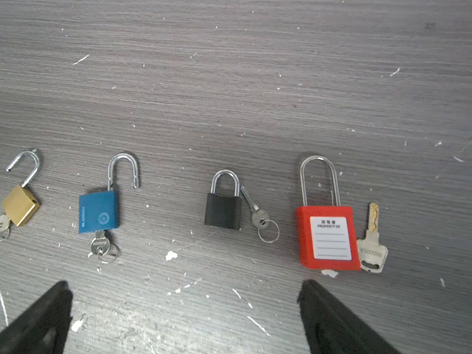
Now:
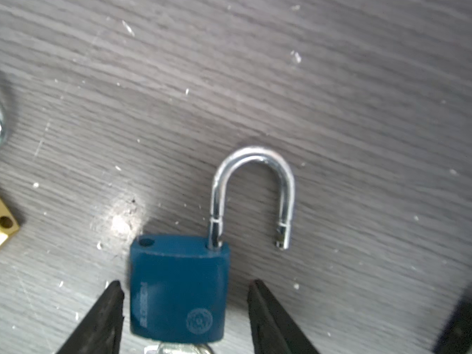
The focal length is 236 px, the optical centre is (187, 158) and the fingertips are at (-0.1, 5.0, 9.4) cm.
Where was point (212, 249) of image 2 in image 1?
[109, 190]
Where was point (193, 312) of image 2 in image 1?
[101, 214]
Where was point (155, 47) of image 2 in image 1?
[90, 132]
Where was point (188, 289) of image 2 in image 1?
[99, 205]
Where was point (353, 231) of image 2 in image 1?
[163, 177]
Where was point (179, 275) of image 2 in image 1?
[95, 201]
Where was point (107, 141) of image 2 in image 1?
[74, 165]
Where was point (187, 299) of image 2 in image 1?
[98, 209]
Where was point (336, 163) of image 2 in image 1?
[152, 155]
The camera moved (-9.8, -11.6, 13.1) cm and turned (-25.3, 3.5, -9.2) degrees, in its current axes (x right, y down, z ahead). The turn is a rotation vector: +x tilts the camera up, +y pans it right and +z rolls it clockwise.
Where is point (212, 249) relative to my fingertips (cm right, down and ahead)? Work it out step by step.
Match in image 1: (109, 190)
Lens distortion: small
With the camera's turn undone = (109, 190) rotated by (25.3, -3.5, 9.2) degrees = (92, 68)
Disparity in y = 68 - 249 = -181 px
Pixels from centre = 68 - 158 = -90 px
Depth = (focal length * move down - pixels from centre * move ahead) / disparity = (236 * (-11.6) - (-90) * 13.1) / (-181) = (-2737.6 - (-1179)) / (-181) = -1558.6 / (-181) = 8.6 cm
Right of the camera: about 0.9 cm
Down from the camera: about 3.1 cm
Offset = (right, down, depth) - fingertips = (0.9, 3.1, 8.6) - (-0.1, 5.0, 9.4) = (1.0, -1.9, -0.8) cm
Is that point where the fingertips would close? no
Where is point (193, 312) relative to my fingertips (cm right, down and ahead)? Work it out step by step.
Match in image 1: (101, 214)
Lens distortion: small
With the camera's turn undone = (101, 214) rotated by (25.3, -3.5, 9.2) degrees = (84, 92)
Disparity in y = 92 - 312 = -220 px
Pixels from centre = 92 - 158 = -66 px
Depth = (focal length * move down - pixels from centre * move ahead) / disparity = (236 * (-11.6) - (-66) * 13.1) / (-220) = (-2737.6 - (-864.6)) / (-220) = -1873 / (-220) = 8.5 cm
Right of the camera: about 0.2 cm
Down from the camera: about 5.2 cm
Offset = (right, down, depth) - fingertips = (0.2, 5.2, 8.5) - (-0.1, 5.0, 9.4) = (0.3, 0.2, -0.9) cm
Is that point where the fingertips would close? yes
